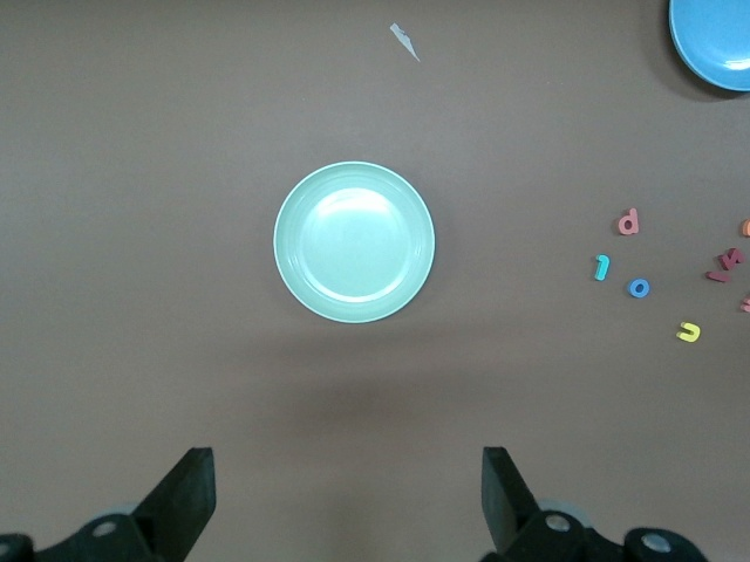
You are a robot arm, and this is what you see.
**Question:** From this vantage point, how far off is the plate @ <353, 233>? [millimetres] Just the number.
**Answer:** 575

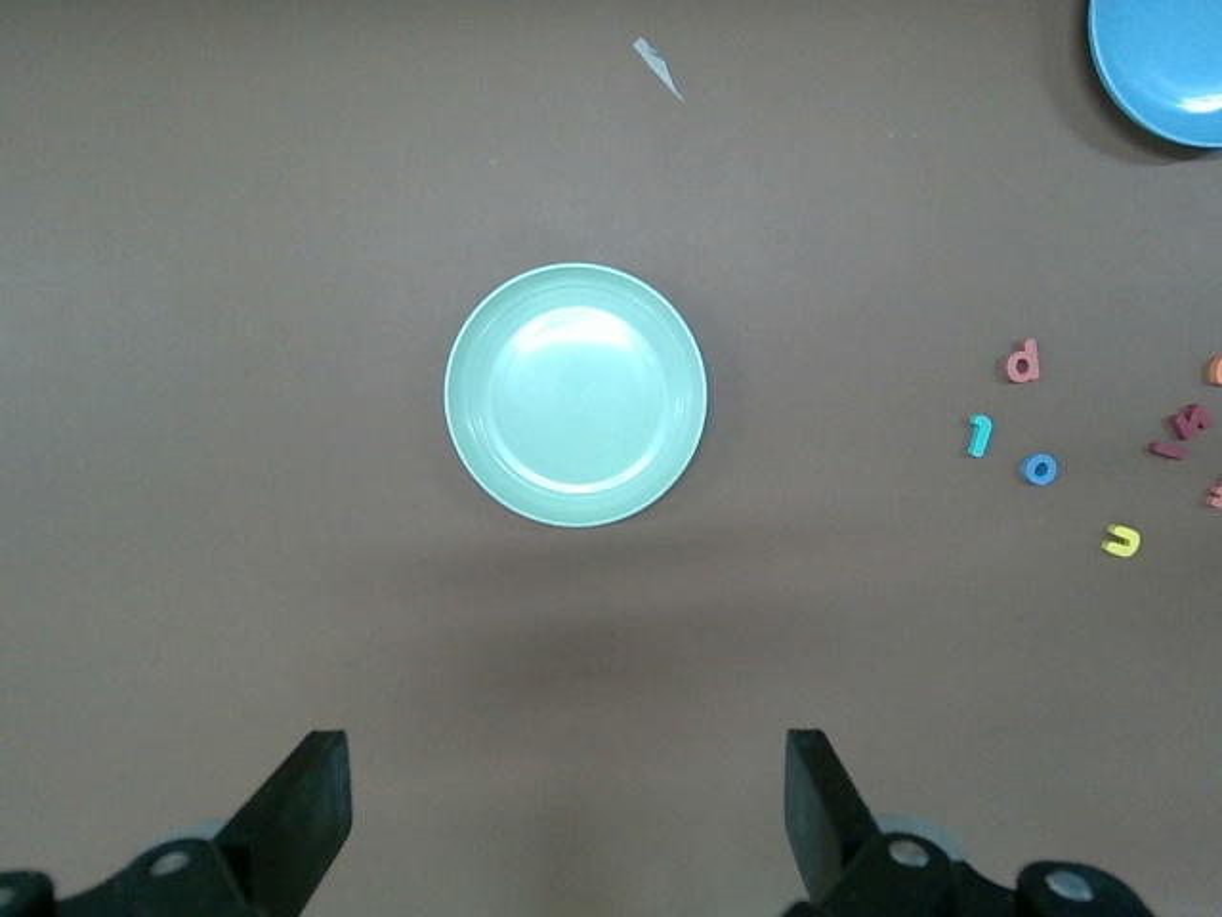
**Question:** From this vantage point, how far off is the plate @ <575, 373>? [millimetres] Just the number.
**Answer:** 574

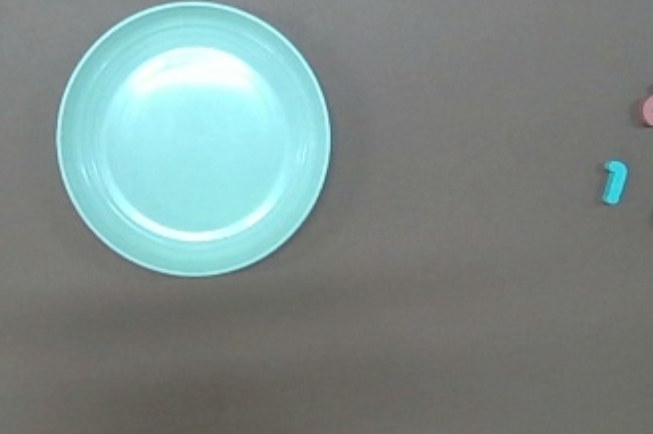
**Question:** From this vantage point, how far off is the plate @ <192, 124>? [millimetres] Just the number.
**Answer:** 575

